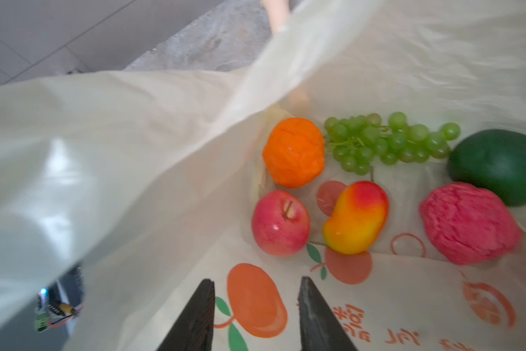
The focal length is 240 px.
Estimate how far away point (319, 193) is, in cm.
28.4
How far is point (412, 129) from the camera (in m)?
0.260
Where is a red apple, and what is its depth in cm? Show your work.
Pixel: (280, 222)
Edge pixels: (252, 217), (309, 230)
Size in the image = sqrt((309 - 252)**2 + (230 - 217)**2) = 58 px
True size ~ 5.7 cm
Distance from the camera = focal length * true size / size in the image = 240 * 5.7 / 58 = 23.6 cm
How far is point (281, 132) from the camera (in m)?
0.252
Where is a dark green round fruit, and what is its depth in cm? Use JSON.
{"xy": [499, 160], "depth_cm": 21.3}
